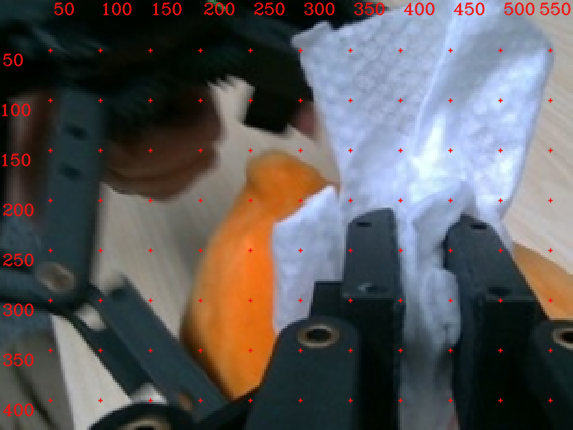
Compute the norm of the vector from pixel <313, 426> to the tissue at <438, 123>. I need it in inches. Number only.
2.6
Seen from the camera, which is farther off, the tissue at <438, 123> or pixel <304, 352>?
tissue at <438, 123>
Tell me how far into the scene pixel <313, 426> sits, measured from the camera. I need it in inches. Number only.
2.0
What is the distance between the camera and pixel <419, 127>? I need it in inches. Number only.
4.0
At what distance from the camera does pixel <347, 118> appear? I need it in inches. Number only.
4.5
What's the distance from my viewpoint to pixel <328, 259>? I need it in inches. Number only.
3.7
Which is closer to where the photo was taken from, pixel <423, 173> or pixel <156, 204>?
pixel <423, 173>
